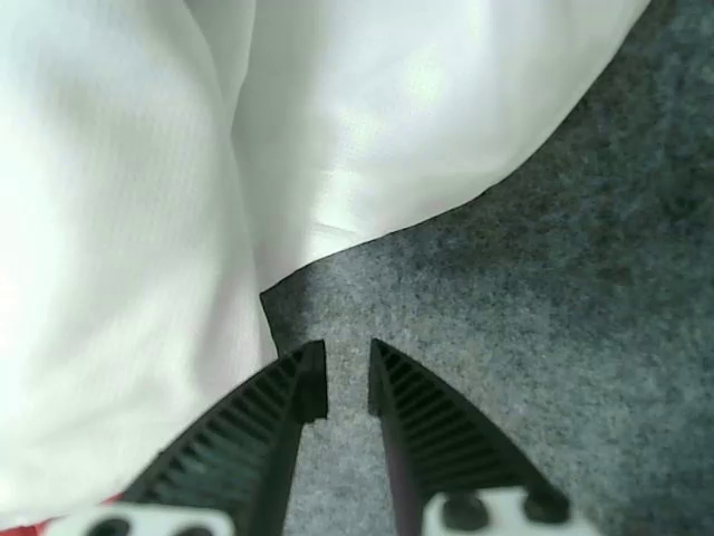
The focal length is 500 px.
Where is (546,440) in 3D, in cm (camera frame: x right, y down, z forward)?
(5.9, 5.3, 15.6)

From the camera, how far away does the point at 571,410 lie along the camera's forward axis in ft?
0.503

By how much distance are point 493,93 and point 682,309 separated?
8.1 centimetres

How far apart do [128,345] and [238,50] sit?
7.3cm

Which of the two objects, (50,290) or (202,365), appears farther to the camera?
(202,365)

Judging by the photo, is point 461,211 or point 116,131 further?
point 461,211

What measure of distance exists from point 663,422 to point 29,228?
16.8 cm

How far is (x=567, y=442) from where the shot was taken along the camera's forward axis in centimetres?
15.5

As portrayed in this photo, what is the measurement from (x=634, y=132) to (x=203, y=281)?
119 mm

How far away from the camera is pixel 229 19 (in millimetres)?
111

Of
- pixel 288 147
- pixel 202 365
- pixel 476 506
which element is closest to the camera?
pixel 476 506

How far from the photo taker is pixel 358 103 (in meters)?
0.141

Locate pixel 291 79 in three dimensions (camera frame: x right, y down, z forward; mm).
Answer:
(-18, -52, 140)

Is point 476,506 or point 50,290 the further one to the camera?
point 50,290

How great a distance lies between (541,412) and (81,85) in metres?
0.145

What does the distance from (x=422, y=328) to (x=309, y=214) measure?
0.165 ft

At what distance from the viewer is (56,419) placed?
0.390 feet

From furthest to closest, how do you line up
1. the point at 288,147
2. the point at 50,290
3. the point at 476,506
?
1. the point at 288,147
2. the point at 50,290
3. the point at 476,506

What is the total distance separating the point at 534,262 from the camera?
0.149 metres

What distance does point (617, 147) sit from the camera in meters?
0.139

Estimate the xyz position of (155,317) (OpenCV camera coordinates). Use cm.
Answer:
(-4.4, 1.1, 11.2)

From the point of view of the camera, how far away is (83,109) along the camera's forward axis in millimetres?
81

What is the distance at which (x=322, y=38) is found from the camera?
136mm
